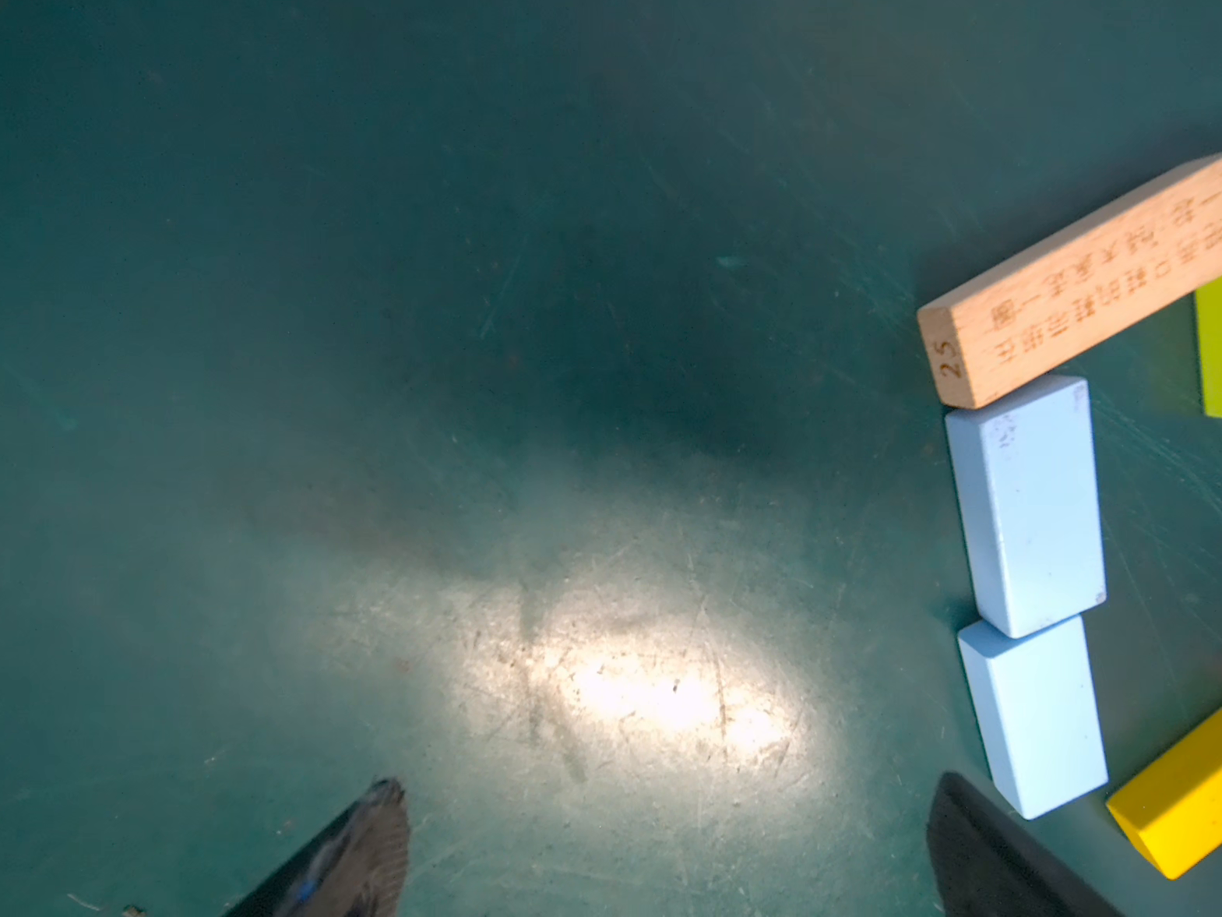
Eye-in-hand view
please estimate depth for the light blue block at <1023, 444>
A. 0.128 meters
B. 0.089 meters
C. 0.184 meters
A.
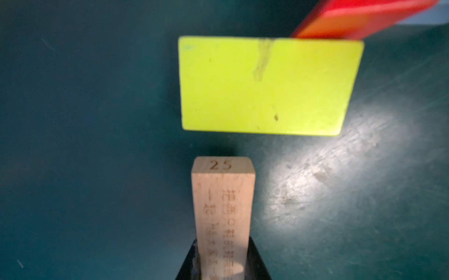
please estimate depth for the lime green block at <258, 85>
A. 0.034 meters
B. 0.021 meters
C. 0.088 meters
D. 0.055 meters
D.
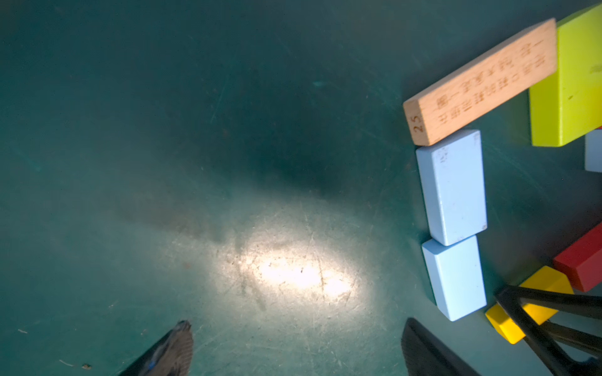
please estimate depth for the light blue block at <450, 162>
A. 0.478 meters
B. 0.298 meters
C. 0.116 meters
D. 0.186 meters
C.
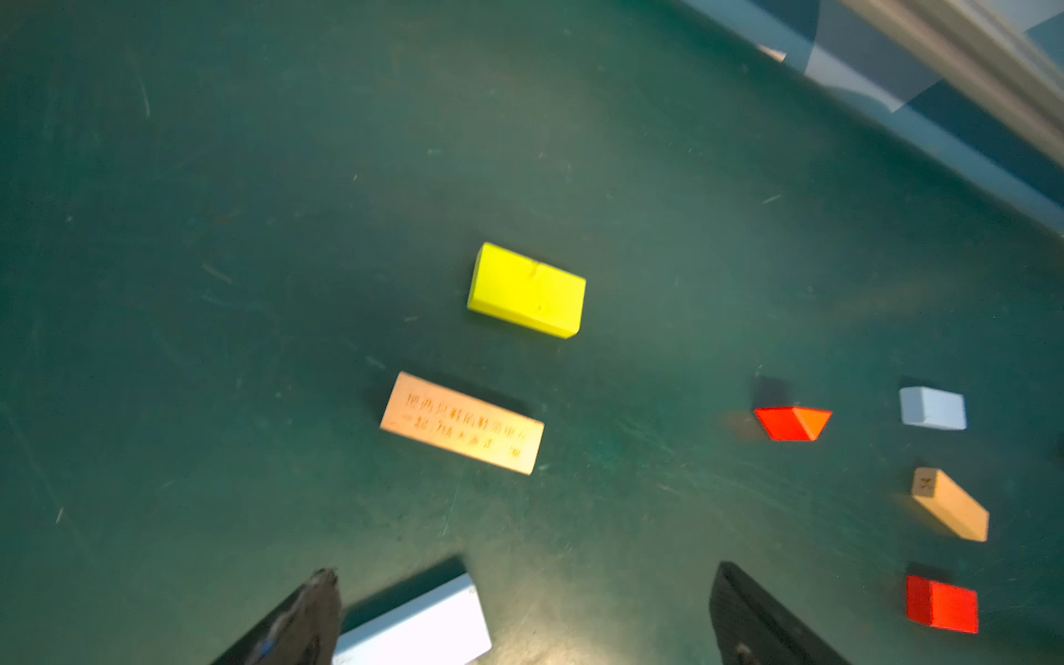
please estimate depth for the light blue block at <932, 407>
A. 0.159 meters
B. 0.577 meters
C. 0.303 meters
C.
